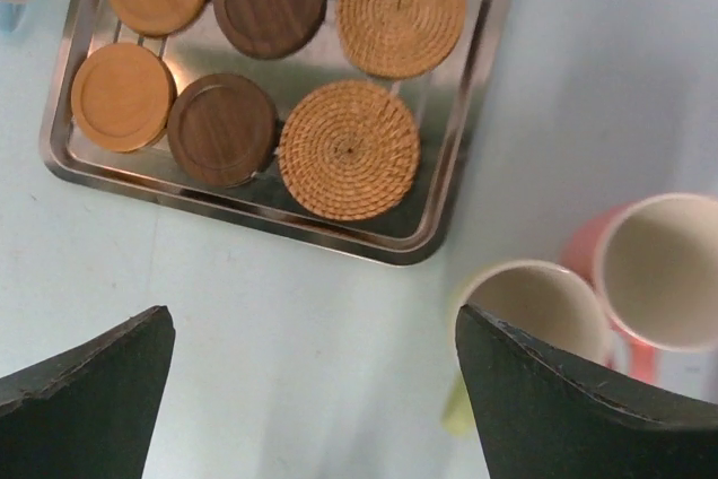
To move the pink cup @ column 672, row 254 away from the middle of the image, do I slide it left or right?
right
Is the pink cup @ column 672, row 254 in the direction the gripper goes when it moves left in the camera image?
no
